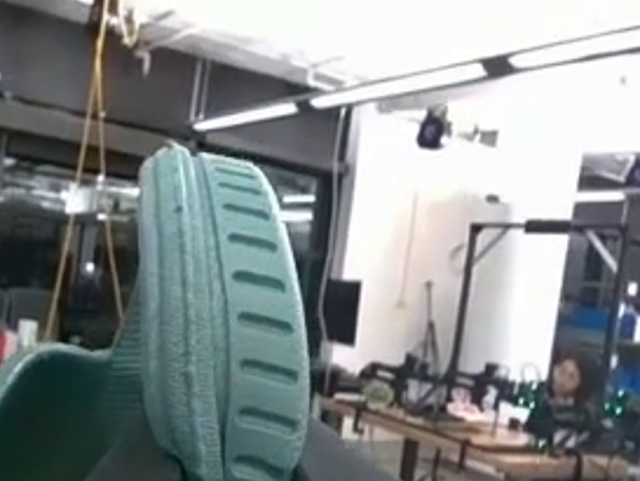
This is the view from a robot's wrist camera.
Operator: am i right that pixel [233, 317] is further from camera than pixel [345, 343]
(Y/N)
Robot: N.
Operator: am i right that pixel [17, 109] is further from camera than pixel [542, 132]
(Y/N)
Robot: N.
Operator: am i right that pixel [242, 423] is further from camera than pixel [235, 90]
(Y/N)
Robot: N.
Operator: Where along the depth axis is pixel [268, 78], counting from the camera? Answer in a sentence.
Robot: It's roughly 18.6 ft from the lens.
